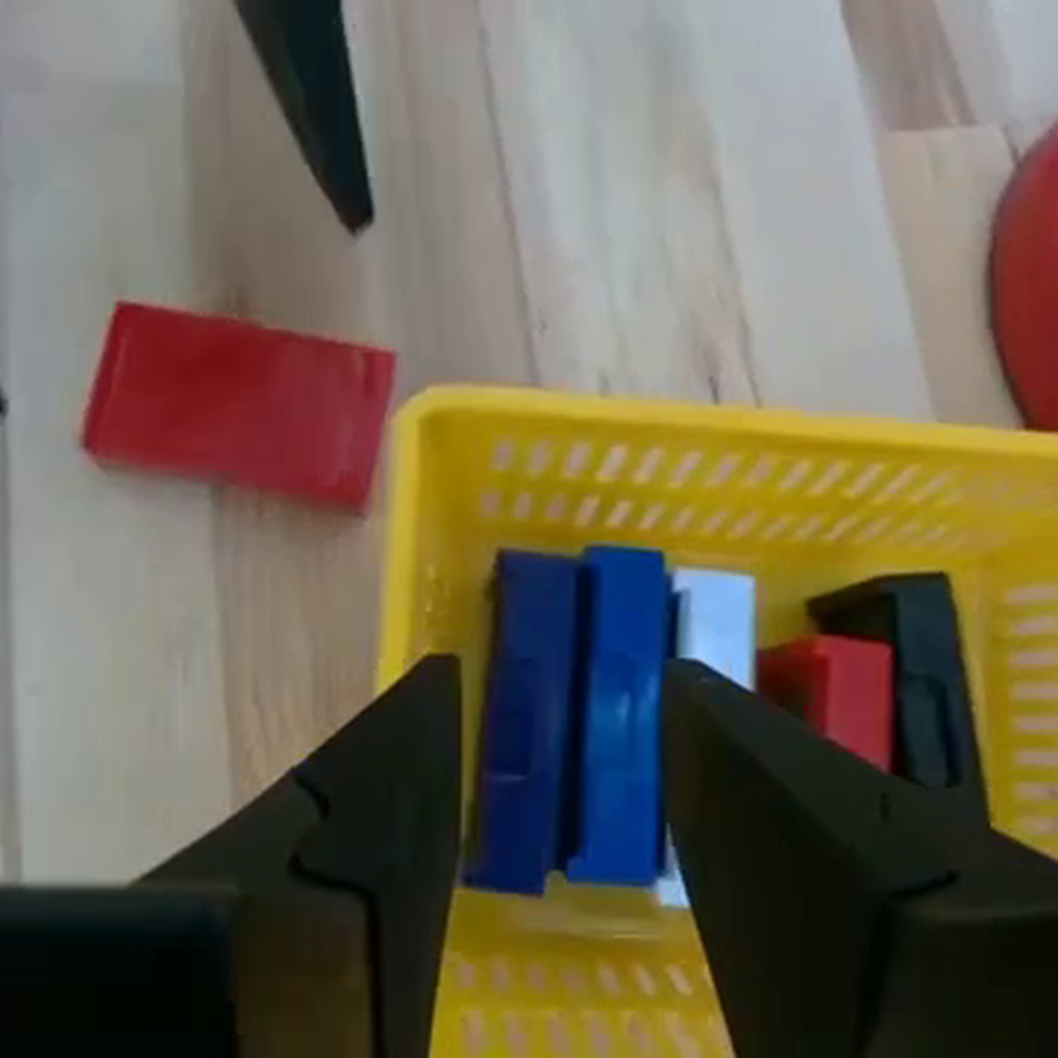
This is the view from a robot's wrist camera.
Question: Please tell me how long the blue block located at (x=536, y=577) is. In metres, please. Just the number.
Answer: 0.061

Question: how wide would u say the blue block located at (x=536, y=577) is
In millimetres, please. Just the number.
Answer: 15

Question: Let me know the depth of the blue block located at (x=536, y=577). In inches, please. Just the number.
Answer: 7.1

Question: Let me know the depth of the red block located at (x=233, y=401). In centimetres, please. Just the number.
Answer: 20.4

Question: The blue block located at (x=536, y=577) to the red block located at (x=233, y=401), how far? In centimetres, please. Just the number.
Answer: 7.7

